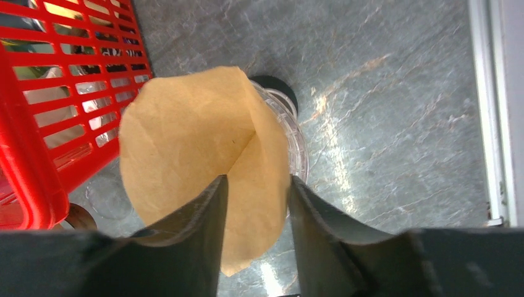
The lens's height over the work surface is 359 mm.
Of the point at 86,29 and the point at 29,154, the point at 86,29 is lower.
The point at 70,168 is 196 mm above the work surface.
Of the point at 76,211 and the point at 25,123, the point at 25,123 is higher.
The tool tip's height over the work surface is 224 mm.
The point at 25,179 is 240 mm above the work surface.
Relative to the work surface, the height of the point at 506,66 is 0 mm.
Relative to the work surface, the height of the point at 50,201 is 232 mm.
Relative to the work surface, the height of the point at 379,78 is 0 mm.
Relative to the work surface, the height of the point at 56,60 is 172 mm.
